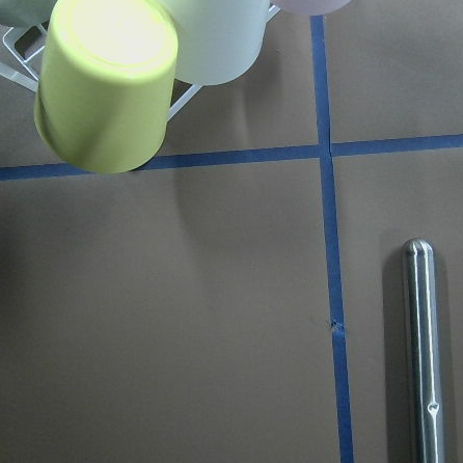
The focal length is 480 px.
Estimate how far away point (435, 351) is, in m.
0.345
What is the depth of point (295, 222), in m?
0.365
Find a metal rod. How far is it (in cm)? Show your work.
Pixel: (418, 252)
Opposite edges: (410, 351), (438, 350)
Apparent span = √((438 - 410)² + (351 - 350)²) = 28 px
True span ≈ 1.9 cm
Distance = focal length · true span / apparent span = 480 · 1.9 / 28 = 32.6 cm
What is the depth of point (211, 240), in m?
0.367
